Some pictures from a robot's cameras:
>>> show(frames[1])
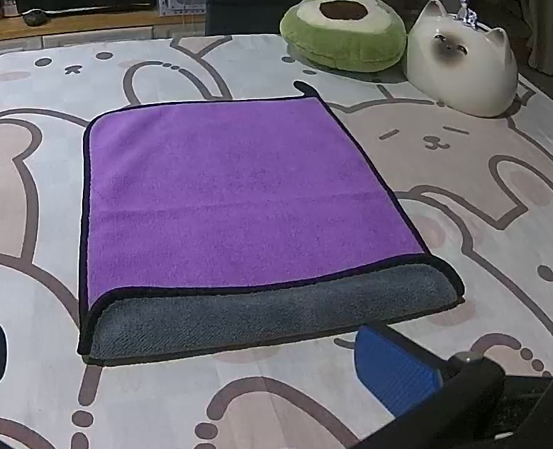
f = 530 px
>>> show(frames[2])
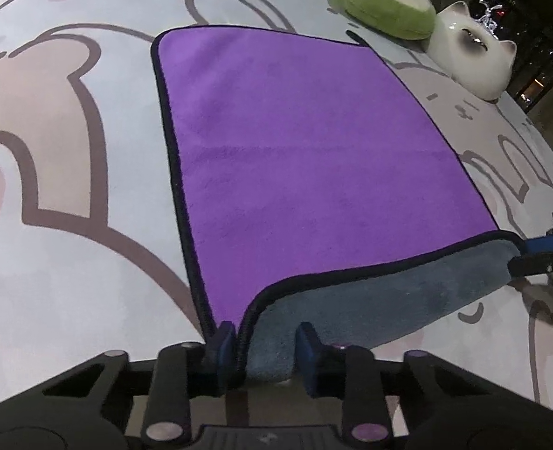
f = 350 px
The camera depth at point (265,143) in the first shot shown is 55.0 centimeters.
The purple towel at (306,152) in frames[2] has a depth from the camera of 25.4 centimeters.
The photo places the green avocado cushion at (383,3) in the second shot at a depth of 41.5 centimeters.
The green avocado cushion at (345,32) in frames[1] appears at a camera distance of 65.4 centimeters.
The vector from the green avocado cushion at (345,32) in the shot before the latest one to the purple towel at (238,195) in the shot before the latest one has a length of 30.8 centimeters.
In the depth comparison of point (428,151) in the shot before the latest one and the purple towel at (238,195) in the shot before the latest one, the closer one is the purple towel at (238,195) in the shot before the latest one.
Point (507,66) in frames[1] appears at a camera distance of 63.0 centimeters.
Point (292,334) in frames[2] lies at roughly 15.9 centimeters from the camera.
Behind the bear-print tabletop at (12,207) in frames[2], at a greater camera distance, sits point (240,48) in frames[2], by 14.5 centimeters.
